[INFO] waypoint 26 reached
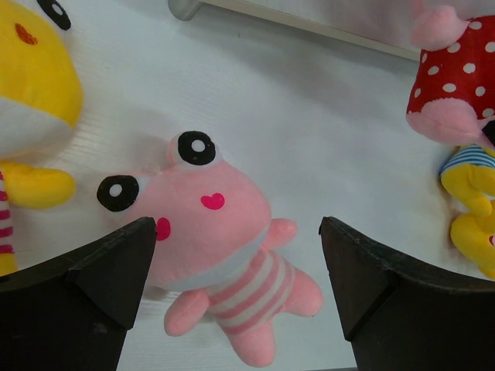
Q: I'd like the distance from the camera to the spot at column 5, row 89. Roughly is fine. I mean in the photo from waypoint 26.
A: 6 in
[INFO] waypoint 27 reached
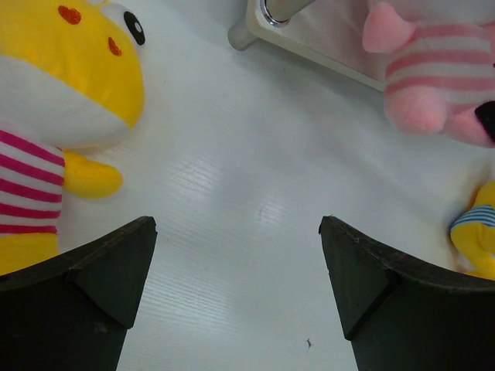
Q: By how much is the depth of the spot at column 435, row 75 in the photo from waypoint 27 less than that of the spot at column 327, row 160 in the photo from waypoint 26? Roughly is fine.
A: 6 in
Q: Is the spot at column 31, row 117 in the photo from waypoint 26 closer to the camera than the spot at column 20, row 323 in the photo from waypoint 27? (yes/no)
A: No
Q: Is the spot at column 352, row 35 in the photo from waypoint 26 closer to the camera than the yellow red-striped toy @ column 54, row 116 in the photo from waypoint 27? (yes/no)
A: No
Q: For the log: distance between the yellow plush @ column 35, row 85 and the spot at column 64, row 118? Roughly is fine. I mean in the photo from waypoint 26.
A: 1 in
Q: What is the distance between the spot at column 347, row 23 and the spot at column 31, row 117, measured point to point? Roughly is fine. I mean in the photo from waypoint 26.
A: 11 in
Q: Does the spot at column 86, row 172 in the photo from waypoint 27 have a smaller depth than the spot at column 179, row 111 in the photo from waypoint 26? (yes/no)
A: Yes
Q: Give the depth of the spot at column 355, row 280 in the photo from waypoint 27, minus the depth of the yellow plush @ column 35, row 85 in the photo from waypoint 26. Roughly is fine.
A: -2 in
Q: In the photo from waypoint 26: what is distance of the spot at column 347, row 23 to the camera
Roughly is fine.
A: 11 in
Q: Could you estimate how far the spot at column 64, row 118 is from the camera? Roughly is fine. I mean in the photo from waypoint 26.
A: 7 in
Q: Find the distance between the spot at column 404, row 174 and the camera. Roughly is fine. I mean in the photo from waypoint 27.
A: 18 in
